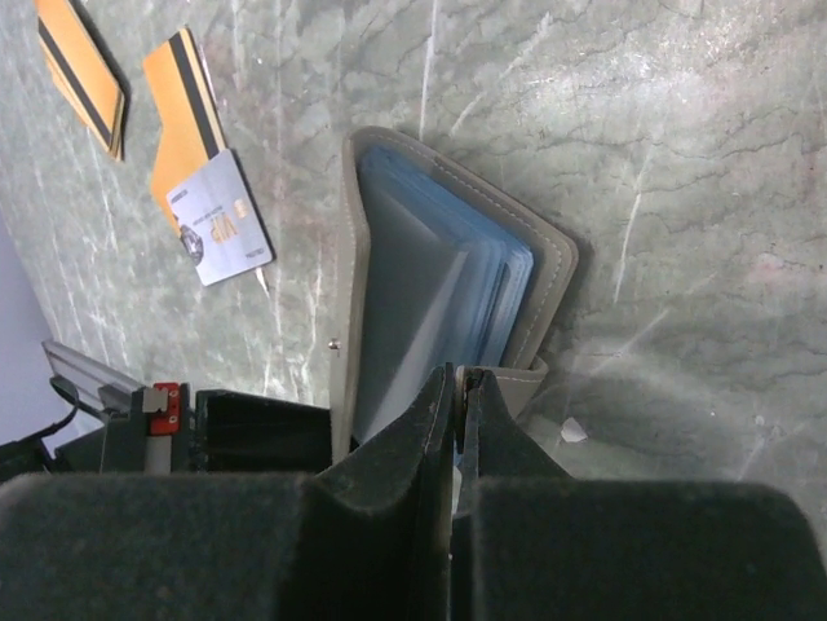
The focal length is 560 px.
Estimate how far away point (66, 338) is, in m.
0.593
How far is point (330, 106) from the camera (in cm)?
20.3
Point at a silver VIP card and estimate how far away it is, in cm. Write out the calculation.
Location: (224, 238)
Opposite edges: (196, 171), (237, 273)
Size in the image = sqrt((237 - 196)^2 + (273 - 171)^2) = 110 px
True size: about 5.4 cm
Depth = focal length * true size / size in the image = 560 * 5.4 / 110 = 27.5 cm
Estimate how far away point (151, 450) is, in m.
0.167
